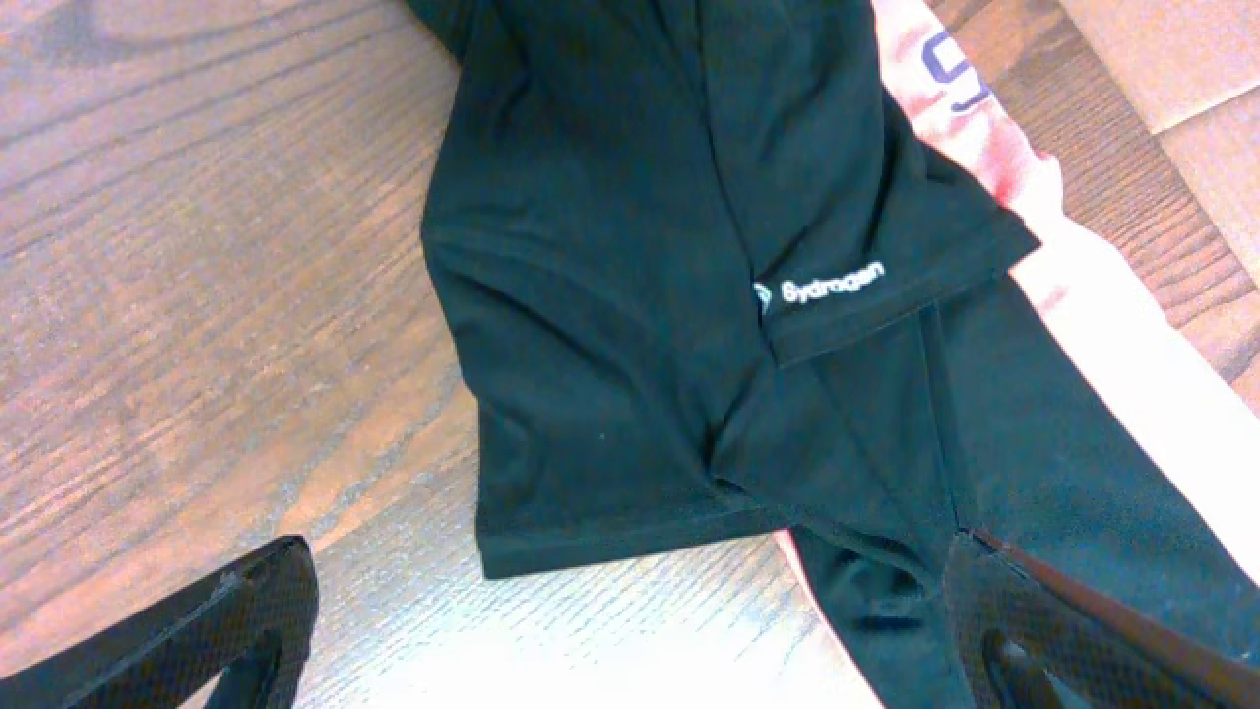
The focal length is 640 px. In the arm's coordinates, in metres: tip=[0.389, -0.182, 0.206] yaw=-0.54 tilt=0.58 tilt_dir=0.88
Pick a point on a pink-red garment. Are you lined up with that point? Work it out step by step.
Pink-red garment: at (1188, 420)
Where the gripper would land: (581, 489)
Error right in the picture ≈ 0.318 m
Error up in the picture ≈ 0.036 m
Picture right, in the arm's axes = (cos(yaw), sin(yaw)) = (cos(-0.54), sin(-0.54)) = (0.858, -0.514)
Picture up, in the arm's axes = (-sin(yaw), cos(yaw)) = (0.514, 0.858)
Move = error right × picture right + error up × picture up = 0.318 × (0.858, -0.514) + 0.036 × (0.514, 0.858) = (0.291, -0.133) m
New position = tip + move = (0.389, -0.182) + (0.291, -0.133) = (0.680, -0.315) m
Length of the move = √(0.291² + (-0.133)²) = 0.320 m
Lined up (within 0.02 m)? 0.320 ≥ 0.02, so no
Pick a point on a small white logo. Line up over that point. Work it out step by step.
Small white logo: at (798, 294)
Where the gripper would land: (581, 489)
Error right in the picture ≈ 0.100 m
Error up in the picture ≈ 0.092 m
Picture right, in the arm's axes = (cos(yaw), sin(yaw)) = (cos(-0.54), sin(-0.54)) = (0.858, -0.514)
Picture up, in the arm's axes = (-sin(yaw), cos(yaw)) = (0.514, 0.858)
Move = error right × picture right + error up × picture up = 0.100 × (0.858, -0.514) + 0.092 × (0.514, 0.858) = (0.133, 0.028) m
New position = tip + move = (0.389, -0.182) + (0.133, 0.028) = (0.522, -0.154) m
Length of the move = √(0.133² + 0.028²) = 0.136 m
Lined up before the move (within 0.02 m)? 0.136 ≥ 0.02, so no
